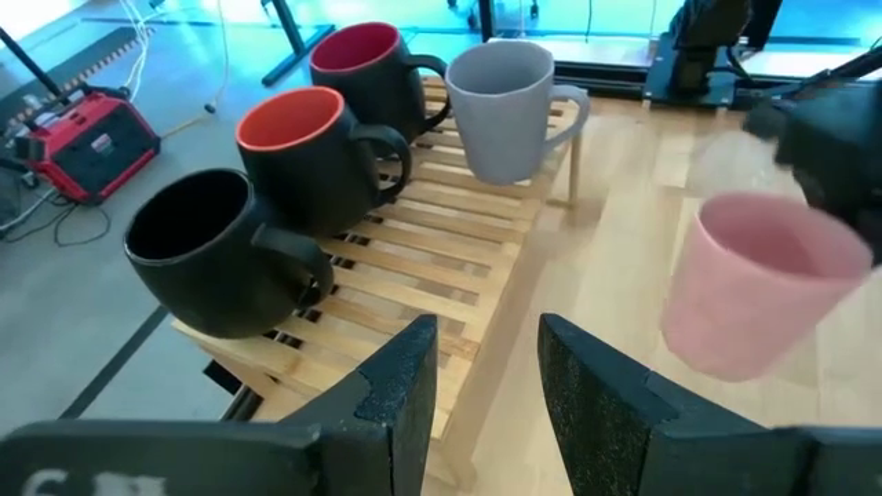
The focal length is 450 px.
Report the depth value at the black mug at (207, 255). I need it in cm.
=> It's about 26.8 cm away.
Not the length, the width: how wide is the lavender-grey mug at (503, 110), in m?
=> It measures about 0.116 m.
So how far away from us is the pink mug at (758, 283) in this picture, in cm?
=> Around 22.9 cm.
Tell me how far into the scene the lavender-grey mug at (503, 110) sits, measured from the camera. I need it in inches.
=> About 13.6 in.
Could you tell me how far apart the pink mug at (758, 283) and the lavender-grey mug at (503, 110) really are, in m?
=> Around 0.208 m.
